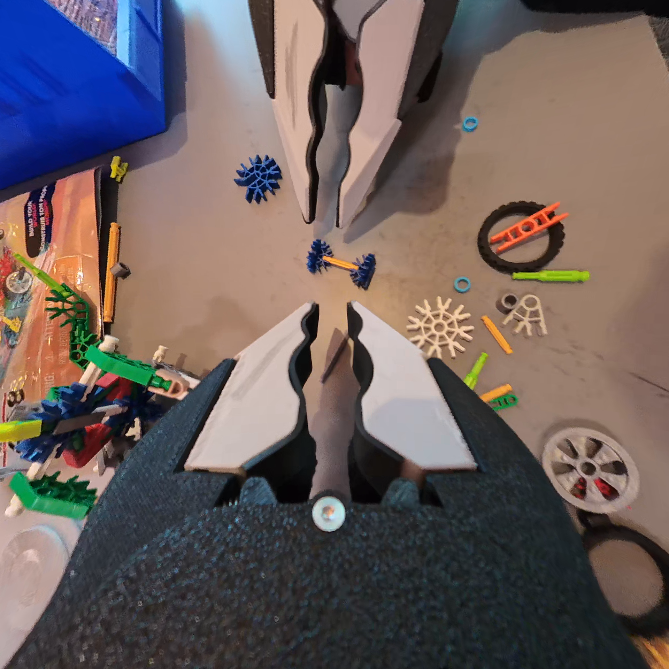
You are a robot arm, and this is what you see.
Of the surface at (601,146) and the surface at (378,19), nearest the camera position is the surface at (378,19).
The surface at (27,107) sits 0.210 metres from the camera.
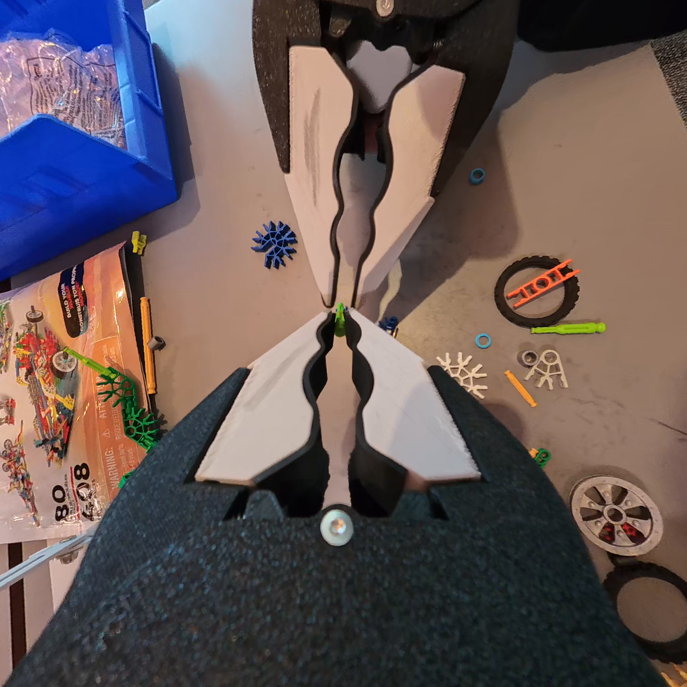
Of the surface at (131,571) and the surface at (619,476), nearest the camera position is the surface at (131,571).
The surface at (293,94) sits 0.111 metres from the camera.
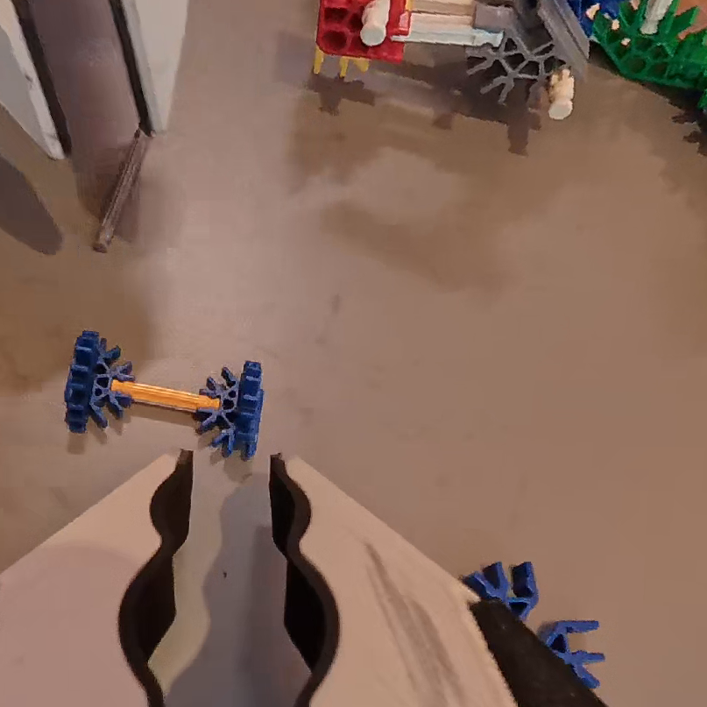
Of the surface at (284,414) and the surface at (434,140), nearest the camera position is the surface at (284,414).
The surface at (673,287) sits 0.231 metres from the camera.
